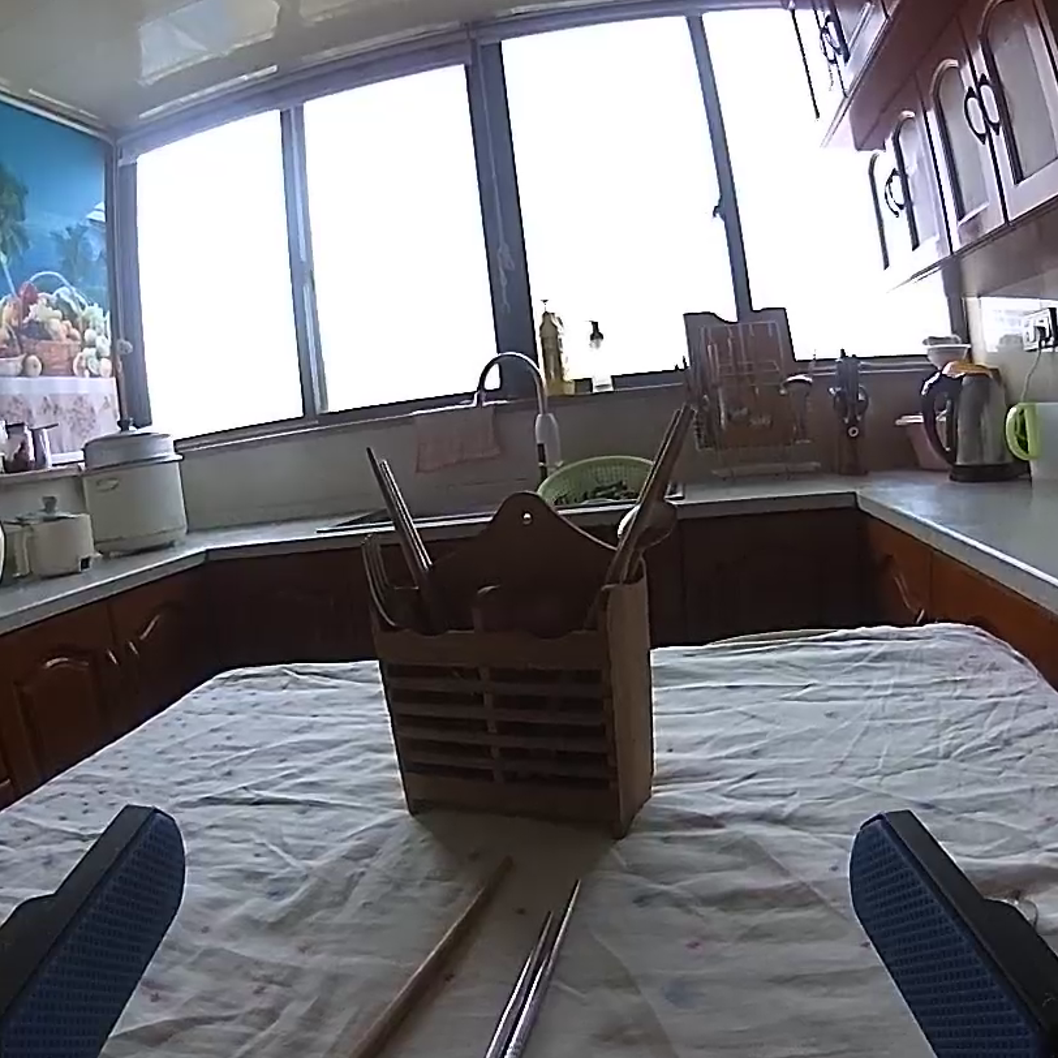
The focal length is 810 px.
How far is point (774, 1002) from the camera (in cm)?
27.0
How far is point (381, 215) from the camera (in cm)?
232.8
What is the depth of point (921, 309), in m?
2.01
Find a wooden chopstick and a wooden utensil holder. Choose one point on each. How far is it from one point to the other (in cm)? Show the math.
Wooden chopstick: pixel (398, 1010), depth ≈ 28.8 cm
Wooden utensil holder: pixel (506, 722), depth ≈ 44.7 cm
Offset across the image ≈ 10.2 cm
Depth offset = 44.7 − 28.8 = 15.9 cm
Distance = √(offset across the image² + depth offset²) = √(10.2² + 15.9²) = 18.9 cm
